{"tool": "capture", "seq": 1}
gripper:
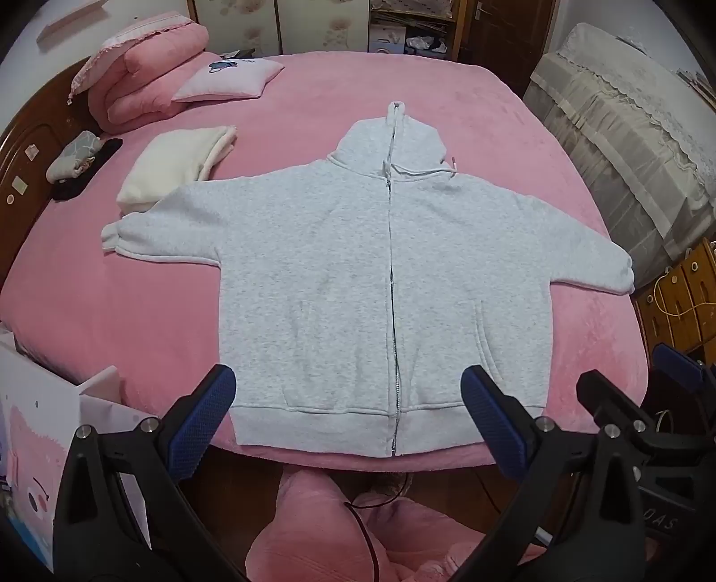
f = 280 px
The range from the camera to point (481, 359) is 42.9 cm.
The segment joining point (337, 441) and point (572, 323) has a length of 53.6 cm.
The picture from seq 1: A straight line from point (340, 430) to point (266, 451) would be 13.7 cm long.
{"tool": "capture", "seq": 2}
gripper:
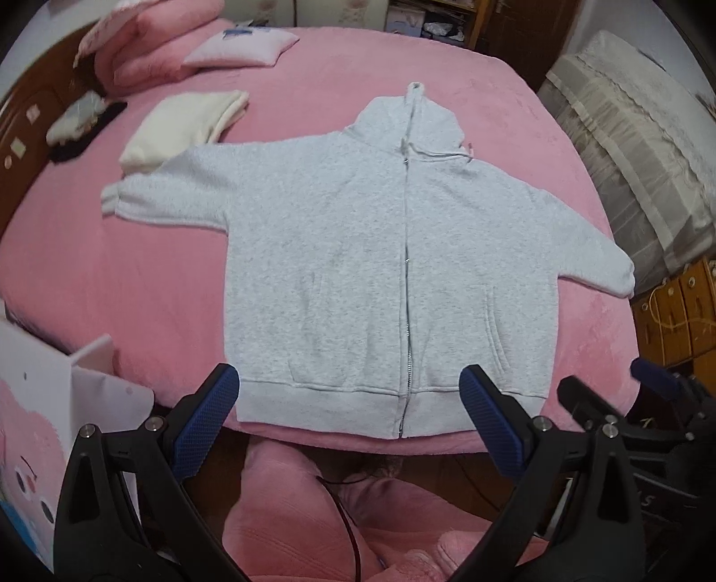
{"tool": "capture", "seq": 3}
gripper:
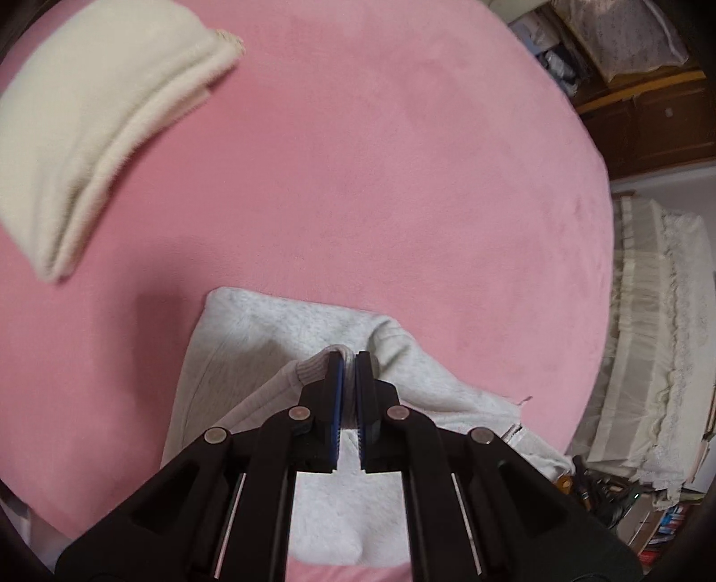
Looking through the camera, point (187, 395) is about 20.5 cm away.
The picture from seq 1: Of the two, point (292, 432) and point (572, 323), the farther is point (572, 323).
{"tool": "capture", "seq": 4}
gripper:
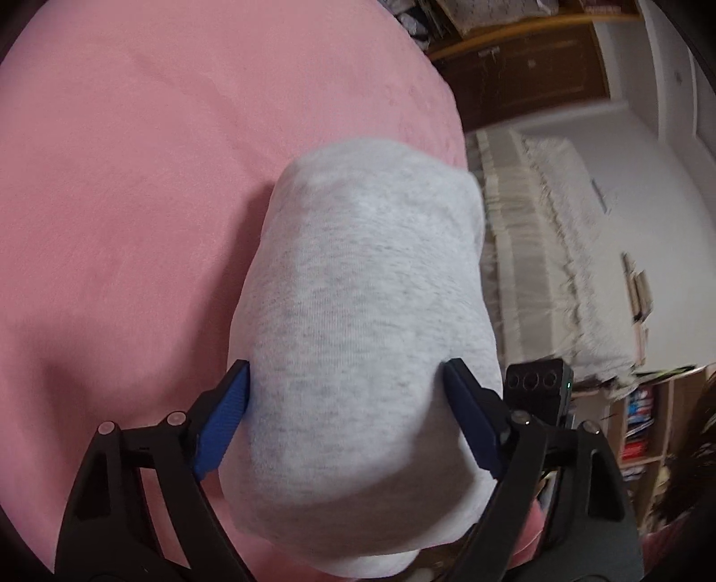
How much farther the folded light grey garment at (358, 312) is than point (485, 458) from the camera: 4.1 cm.
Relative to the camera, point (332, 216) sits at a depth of 13.9 cm.
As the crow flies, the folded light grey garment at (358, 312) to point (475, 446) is 7.0 cm.
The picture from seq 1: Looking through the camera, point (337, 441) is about 38.1 cm away.
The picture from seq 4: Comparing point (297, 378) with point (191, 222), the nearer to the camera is point (297, 378).
